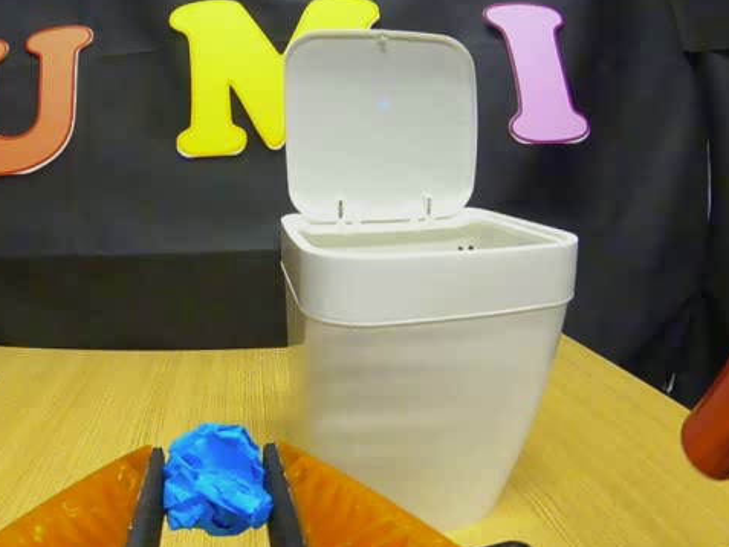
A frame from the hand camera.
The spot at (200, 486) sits 4.5 inches from the camera.
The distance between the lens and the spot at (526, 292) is 11.5 inches.
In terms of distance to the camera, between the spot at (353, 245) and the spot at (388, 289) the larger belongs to the spot at (353, 245).
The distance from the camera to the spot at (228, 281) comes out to 27.5 inches.
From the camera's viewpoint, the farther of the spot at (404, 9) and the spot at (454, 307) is the spot at (404, 9).
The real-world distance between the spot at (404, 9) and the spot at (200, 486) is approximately 34.4 inches.
